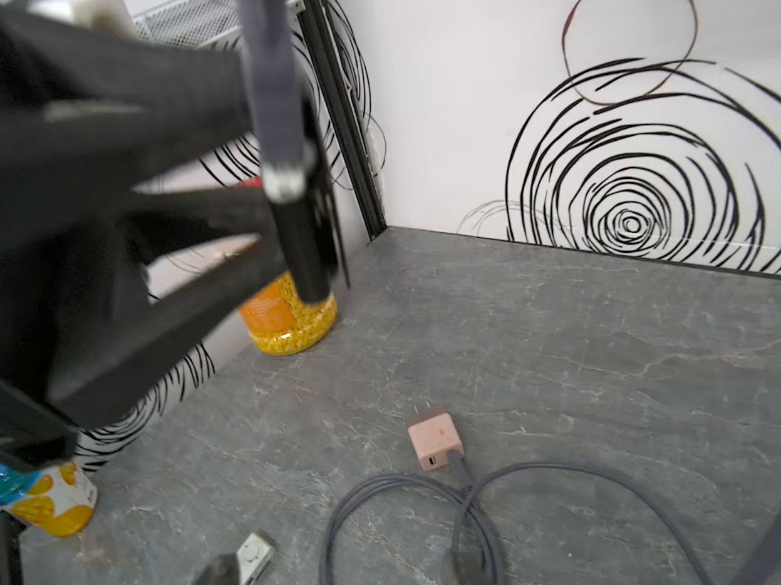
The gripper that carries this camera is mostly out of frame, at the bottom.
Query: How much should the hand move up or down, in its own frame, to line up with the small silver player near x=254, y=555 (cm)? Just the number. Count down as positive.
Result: 24.0
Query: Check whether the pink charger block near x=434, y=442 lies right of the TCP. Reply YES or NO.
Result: YES
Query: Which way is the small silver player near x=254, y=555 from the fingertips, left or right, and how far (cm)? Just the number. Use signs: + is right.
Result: -7.9
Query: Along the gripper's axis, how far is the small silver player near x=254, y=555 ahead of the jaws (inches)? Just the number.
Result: 7.4
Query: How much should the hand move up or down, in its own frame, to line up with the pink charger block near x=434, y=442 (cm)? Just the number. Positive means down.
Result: 16.0
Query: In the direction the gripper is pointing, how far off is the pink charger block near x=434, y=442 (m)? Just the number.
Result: 0.235
